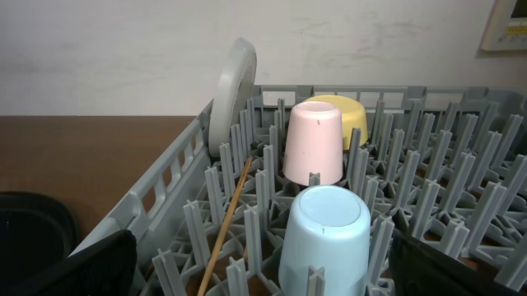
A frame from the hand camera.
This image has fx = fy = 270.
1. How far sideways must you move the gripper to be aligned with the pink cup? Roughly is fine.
Probably 6 centimeters to the right.
